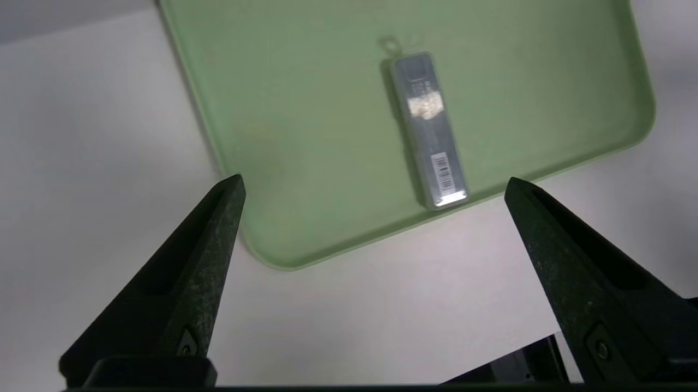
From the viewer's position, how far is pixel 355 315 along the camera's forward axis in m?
0.29

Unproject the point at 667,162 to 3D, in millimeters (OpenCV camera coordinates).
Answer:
(307, -35, 335)

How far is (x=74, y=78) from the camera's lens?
0.26 metres

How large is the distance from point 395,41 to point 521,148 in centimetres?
14.4

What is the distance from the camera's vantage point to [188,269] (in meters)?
0.08

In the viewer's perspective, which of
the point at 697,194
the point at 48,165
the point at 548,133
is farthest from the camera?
the point at 697,194

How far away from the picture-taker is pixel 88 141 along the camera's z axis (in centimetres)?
25.8

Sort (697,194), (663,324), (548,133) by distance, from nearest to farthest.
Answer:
(663,324)
(548,133)
(697,194)

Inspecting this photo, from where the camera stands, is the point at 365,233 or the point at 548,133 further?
the point at 548,133

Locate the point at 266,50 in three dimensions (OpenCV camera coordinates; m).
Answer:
(-0.064, -0.115, 0.274)

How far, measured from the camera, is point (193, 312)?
7.9 cm

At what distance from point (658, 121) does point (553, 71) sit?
0.12 m

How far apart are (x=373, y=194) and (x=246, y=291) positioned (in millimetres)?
127

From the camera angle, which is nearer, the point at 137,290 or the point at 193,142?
the point at 137,290

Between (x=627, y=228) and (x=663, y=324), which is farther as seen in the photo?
(x=627, y=228)

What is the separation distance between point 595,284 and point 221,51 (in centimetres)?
27.8

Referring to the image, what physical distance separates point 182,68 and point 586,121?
349 millimetres

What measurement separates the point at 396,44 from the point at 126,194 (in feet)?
0.80

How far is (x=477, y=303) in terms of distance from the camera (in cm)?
30.8

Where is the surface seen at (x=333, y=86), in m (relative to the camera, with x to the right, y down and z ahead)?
(-0.012, -0.090, 0.282)

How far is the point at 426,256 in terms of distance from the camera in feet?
0.98

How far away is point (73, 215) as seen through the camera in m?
0.26

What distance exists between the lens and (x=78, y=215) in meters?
0.26
